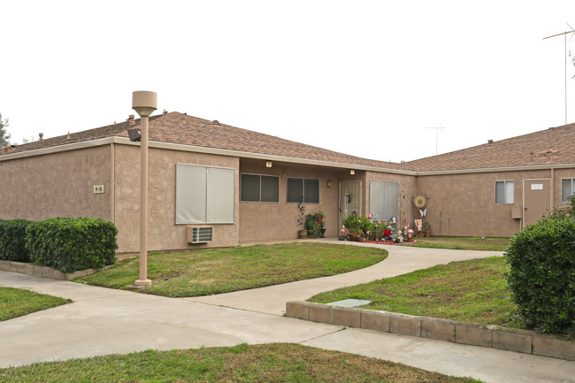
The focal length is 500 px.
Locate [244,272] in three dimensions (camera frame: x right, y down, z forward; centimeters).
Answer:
(-87, 164, 1006)

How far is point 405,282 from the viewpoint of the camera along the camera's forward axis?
849cm

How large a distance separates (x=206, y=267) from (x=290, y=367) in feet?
22.0

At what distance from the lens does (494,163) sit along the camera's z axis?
67.8ft

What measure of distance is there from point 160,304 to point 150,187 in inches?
245

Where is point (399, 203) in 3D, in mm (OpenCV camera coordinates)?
(4852, 537, 21625)

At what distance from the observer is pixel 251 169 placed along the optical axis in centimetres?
1748

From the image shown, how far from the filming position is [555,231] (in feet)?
16.0

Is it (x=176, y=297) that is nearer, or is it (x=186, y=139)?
(x=176, y=297)

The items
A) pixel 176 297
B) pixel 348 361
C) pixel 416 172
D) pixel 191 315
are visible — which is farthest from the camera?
pixel 416 172

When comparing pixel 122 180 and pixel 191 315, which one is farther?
pixel 122 180

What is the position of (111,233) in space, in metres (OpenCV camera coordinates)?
(-3.94, 0.95, 11.12)

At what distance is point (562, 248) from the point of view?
15.7ft

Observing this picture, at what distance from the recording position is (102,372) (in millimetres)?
4055

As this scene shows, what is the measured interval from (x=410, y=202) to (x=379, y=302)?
16.4 metres

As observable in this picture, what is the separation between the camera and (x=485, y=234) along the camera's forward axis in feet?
67.3

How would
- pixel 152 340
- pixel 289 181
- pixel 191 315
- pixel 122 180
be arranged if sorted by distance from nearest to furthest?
pixel 152 340 → pixel 191 315 → pixel 122 180 → pixel 289 181

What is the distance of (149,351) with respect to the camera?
4707 mm

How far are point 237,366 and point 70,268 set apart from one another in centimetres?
731

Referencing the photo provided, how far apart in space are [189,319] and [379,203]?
49.4 ft

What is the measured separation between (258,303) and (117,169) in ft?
21.8

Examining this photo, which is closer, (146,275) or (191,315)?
(191,315)

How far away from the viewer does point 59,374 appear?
158 inches
